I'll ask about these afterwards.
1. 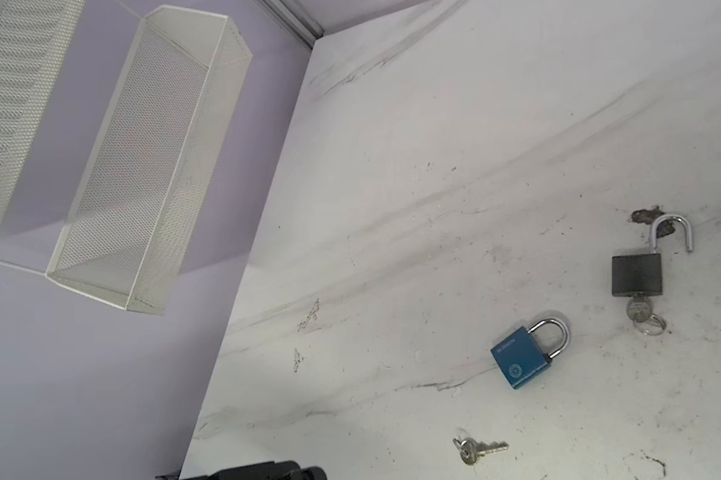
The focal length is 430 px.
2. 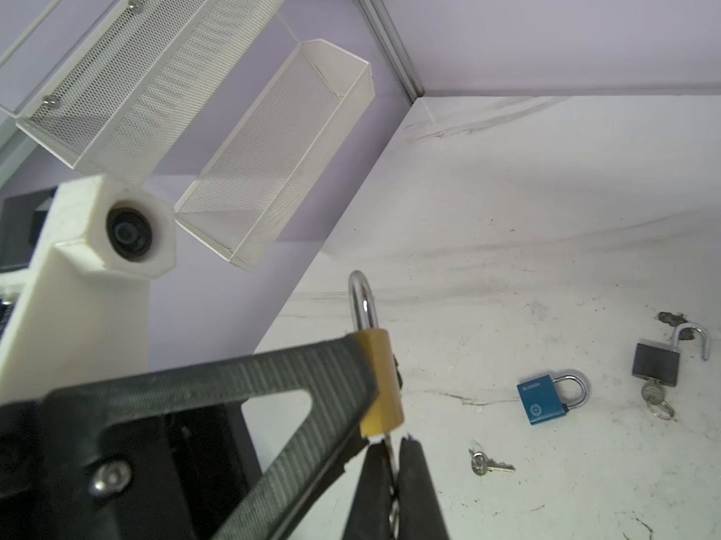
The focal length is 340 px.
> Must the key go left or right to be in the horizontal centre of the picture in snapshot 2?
Left
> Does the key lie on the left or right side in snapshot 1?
Right
